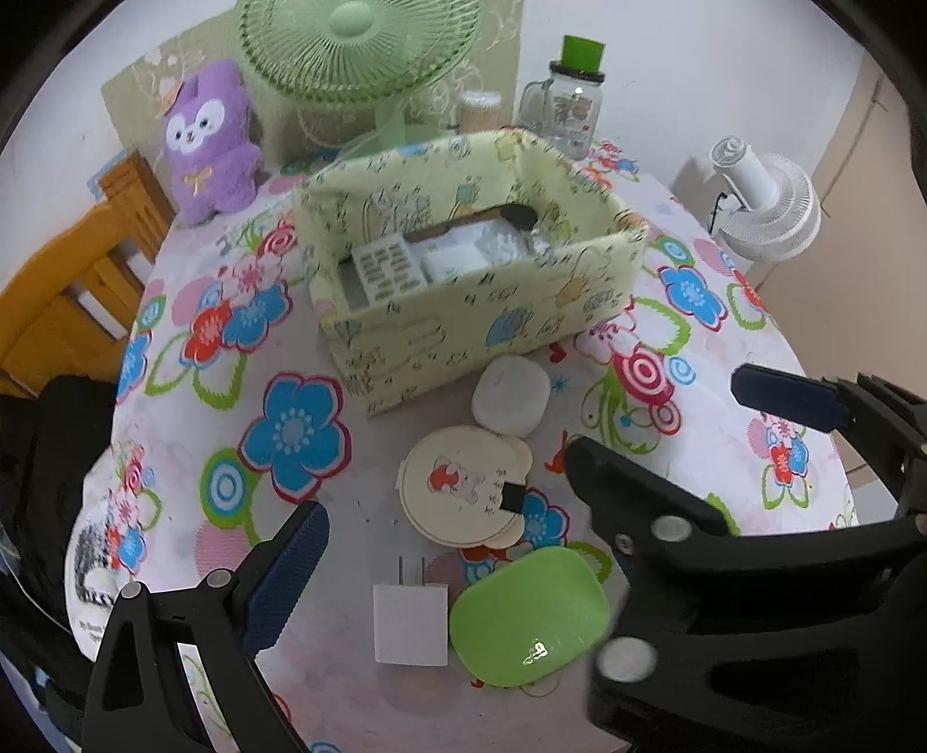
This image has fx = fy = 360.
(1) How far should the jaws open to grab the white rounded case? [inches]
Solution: The estimated width of the white rounded case is 1.8 inches.
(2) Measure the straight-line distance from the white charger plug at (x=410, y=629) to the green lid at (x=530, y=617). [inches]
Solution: Straight-line distance, the white charger plug to the green lid: 2.7 inches.
